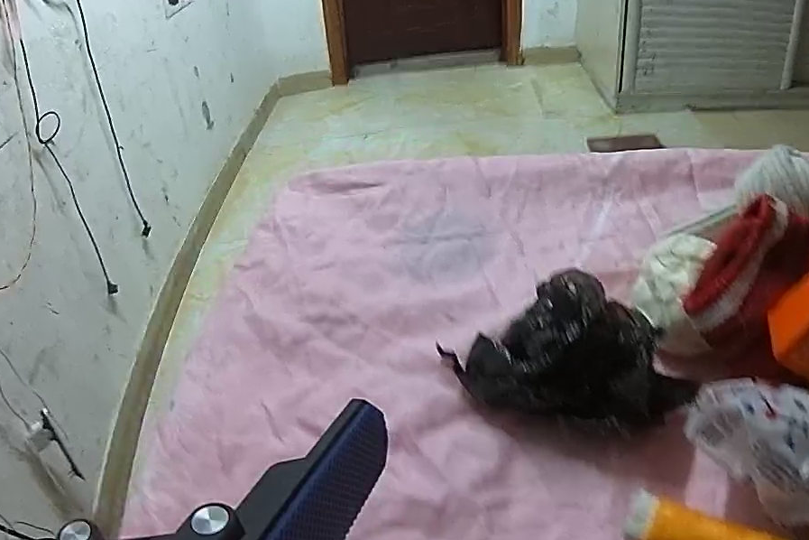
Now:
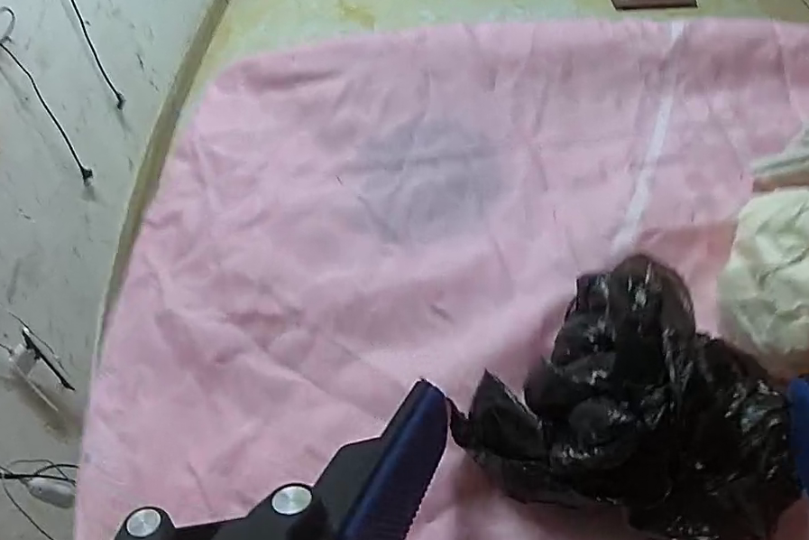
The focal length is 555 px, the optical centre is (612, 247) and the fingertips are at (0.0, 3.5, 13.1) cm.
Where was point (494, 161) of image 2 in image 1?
[488, 239]
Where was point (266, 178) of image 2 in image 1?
[332, 243]
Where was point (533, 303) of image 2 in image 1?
[511, 310]
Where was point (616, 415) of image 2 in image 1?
[550, 335]
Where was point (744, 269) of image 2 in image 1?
[644, 283]
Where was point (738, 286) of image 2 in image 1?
[641, 294]
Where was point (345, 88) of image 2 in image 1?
[388, 193]
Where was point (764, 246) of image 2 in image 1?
[655, 266]
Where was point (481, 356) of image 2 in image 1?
[476, 332]
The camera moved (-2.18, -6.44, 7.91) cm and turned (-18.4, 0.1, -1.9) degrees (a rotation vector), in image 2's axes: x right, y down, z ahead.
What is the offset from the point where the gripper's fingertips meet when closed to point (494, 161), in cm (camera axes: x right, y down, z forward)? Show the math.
Same point in image 1: (488, 239)
Lens distortion: small
With the camera's turn undone = (488, 239) rotated by (18.4, -0.1, 1.9) degrees = (483, 49)
Shift in y = 49 - 161 = -112 px
Pixels from centre = 49 - 247 = -198 px
Depth = (focal length · move down - pixels from centre · move ahead) / shift = (555 · (-6.44) - (-198) · 7.91) / (-112) = (-3574.2 - (-1566.18)) / (-112) = -2008.02 / (-112) = 17.9 cm
Right of the camera = (x - centre x) · depth / focal length = (494 - 612) · 17.9 / 555 = -3.8 cm
Down from the camera = (y - centre y) · depth / focal length = (161 - 247) · 17.9 / 555 = -2.8 cm
Offset = (right, down, depth) - fingertips = (-3.8, -2.8, 17.9) - (0.0, 3.5, 13.1) = (-3.8, -6.3, 4.8) cm
Between the fingers? no
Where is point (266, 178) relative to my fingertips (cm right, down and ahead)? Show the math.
Same point in image 1: (332, 243)
Lens distortion: too large to triangulate
Depth ≈ 16.7 cm
Right of the camera ≈ -12.2 cm
Down from the camera ≈ -2.4 cm
Offset = (right, down, depth) - fingertips = (-12.2, -2.4, 16.7) - (0.0, 3.5, 13.1) = (-12.2, -5.9, 3.6) cm
Between the fingers? no
